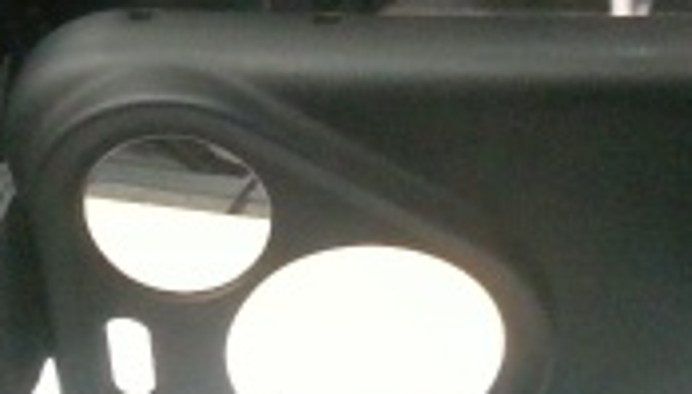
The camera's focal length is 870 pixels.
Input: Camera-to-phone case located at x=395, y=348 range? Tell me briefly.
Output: Somewhere near 4 in.
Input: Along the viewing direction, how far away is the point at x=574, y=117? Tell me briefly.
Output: Looks like 3 in.
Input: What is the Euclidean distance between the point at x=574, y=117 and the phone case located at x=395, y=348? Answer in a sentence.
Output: It comes to 1 in.
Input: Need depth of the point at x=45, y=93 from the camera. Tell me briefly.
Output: Depth: 3 in.
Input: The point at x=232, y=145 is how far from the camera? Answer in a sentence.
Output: It's about 3 in away.
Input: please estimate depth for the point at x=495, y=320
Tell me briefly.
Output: Maybe 3 in.
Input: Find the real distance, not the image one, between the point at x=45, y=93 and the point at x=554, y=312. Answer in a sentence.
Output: That's roughly 2 in.
